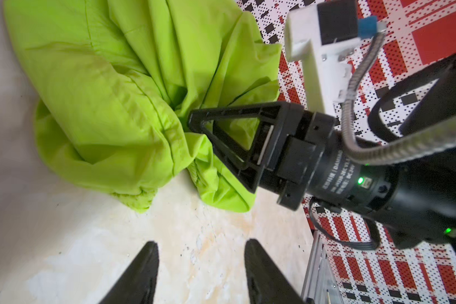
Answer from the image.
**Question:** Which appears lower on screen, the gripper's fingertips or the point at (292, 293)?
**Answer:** The point at (292, 293).

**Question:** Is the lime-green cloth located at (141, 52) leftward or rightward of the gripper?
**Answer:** left

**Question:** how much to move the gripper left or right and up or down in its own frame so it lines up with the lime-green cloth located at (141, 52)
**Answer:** Left: 2.0 in and up: 3.2 in.

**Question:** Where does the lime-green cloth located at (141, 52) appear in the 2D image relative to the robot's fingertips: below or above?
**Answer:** Above.

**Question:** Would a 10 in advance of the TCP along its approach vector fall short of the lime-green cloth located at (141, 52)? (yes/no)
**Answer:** No.

